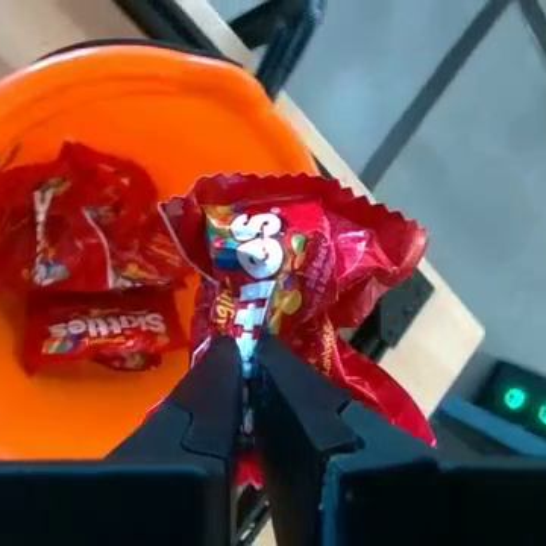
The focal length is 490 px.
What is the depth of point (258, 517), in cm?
37.9
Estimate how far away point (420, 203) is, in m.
1.563
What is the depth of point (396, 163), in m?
1.491
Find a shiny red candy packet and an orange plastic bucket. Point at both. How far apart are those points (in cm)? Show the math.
Shiny red candy packet: at (114, 328), depth ≈ 24.8 cm
Orange plastic bucket: at (169, 108), depth ≈ 20.1 cm
Offset in the image plane ≈ 10.0 cm
Depth offset = 24.8 - 20.1 = 4.7 cm
Distance = sqrt(offset in the image plane^2 + depth offset^2) = sqrt(10.0^2 + 4.7^2) = 11.0 cm
